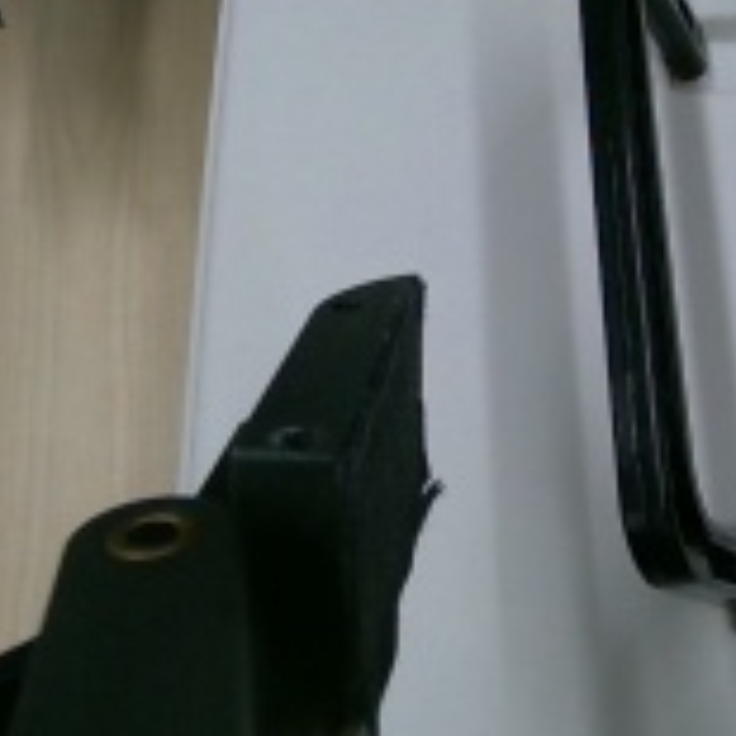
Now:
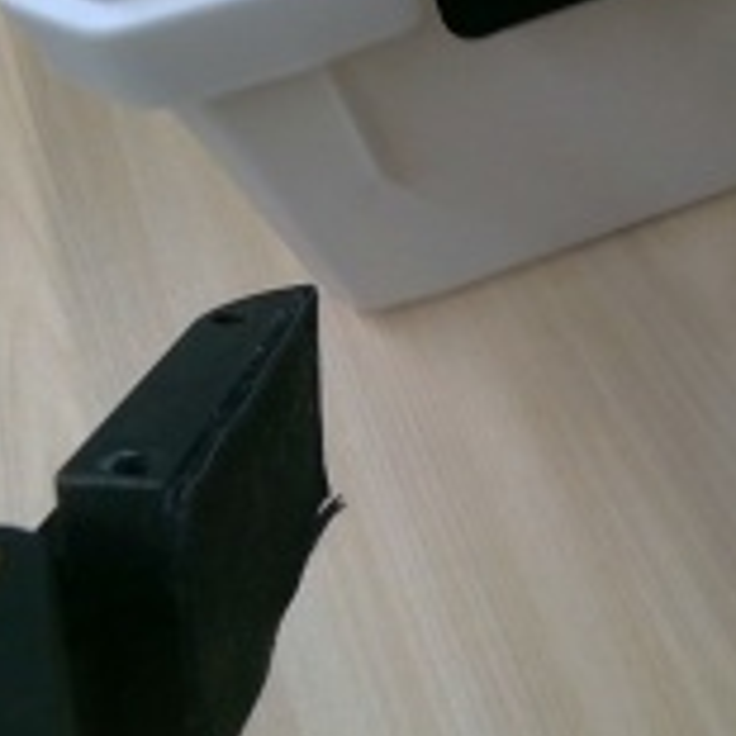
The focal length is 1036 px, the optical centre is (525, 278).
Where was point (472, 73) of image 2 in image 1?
out of view
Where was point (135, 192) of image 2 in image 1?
hidden
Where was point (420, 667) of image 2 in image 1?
out of view
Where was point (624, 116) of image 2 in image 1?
out of view
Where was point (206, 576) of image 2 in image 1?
on the gripper
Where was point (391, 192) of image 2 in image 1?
out of view
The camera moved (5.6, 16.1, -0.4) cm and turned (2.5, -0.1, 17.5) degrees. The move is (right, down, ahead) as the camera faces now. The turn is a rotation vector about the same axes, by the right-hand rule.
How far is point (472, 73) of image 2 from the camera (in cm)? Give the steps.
Match in image 1: out of view, so can't triangulate
Depth: about 17.9 cm
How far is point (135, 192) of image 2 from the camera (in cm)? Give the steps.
Match in image 1: hidden, so can't triangulate
Depth: about 29.0 cm
